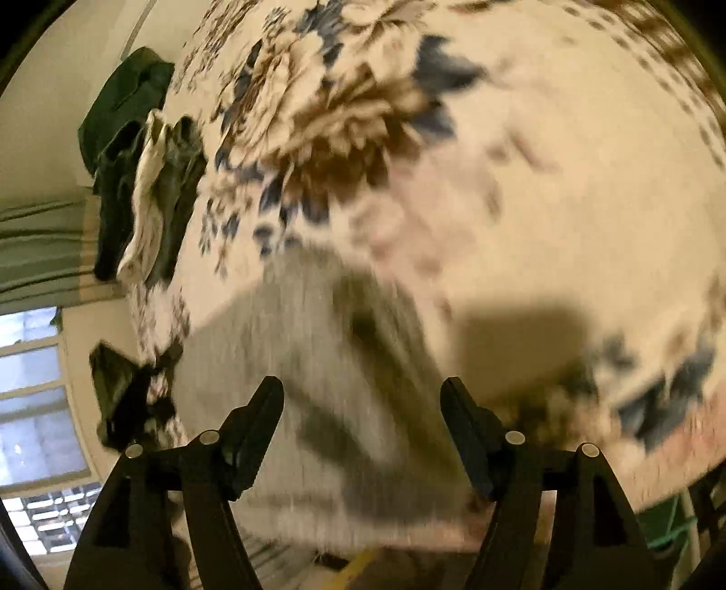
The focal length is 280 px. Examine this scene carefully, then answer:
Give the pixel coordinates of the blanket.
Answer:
(566, 191)

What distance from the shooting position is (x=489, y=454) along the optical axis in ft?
0.21

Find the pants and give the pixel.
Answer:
[317,344]

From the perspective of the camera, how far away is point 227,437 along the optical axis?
0.07 metres

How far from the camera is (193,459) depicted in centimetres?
6.1

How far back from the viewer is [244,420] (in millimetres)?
83
